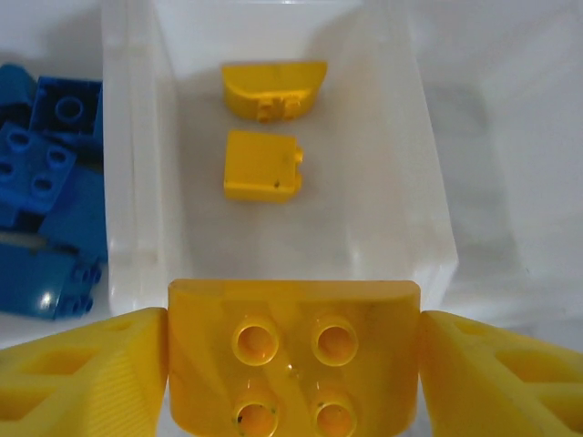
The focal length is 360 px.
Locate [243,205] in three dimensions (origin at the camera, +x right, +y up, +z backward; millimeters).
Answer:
(-29, 7, -223)

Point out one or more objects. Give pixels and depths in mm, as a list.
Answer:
- yellow brick [293, 314]: 78 mm
- yellow lego [293, 355]: 78 mm

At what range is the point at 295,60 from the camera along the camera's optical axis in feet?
0.69

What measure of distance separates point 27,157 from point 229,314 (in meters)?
0.15

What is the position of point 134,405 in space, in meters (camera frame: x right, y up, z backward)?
(-0.033, -0.040, -0.076)

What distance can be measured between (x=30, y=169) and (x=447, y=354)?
186 mm

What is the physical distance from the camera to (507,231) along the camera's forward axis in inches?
9.64

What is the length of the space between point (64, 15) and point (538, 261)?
0.980 feet

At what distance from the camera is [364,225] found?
7.93 inches

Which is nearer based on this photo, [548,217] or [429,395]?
[429,395]

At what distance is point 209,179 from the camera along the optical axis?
0.22 m

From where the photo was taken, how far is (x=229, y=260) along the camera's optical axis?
0.707ft

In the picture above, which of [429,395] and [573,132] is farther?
[573,132]

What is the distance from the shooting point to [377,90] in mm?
170

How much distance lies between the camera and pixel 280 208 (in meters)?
0.23

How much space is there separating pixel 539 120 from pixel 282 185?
166mm

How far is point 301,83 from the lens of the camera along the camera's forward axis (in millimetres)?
210

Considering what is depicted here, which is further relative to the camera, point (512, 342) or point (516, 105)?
point (516, 105)
